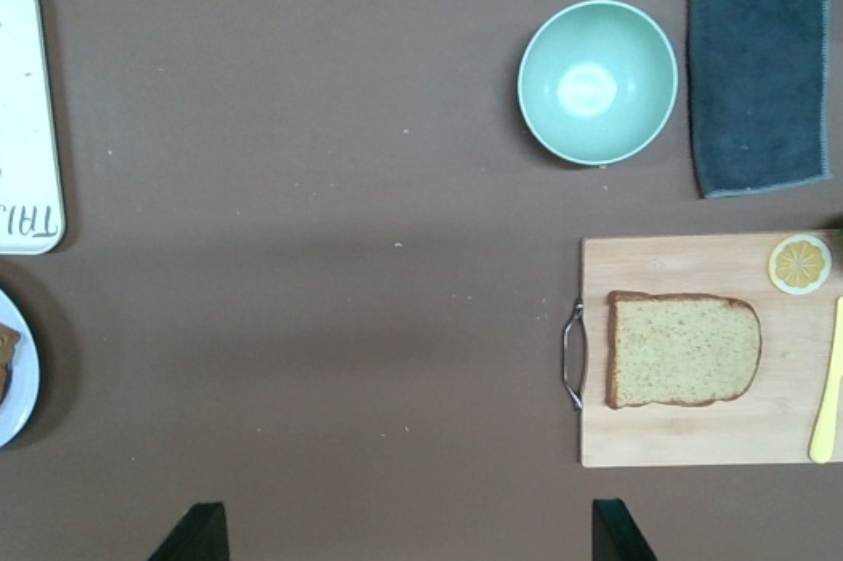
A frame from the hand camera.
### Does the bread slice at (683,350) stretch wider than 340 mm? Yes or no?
No

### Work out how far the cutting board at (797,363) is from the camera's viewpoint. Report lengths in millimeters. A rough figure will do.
About 611 mm

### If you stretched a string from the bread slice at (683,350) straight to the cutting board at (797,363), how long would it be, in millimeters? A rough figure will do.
About 114 mm

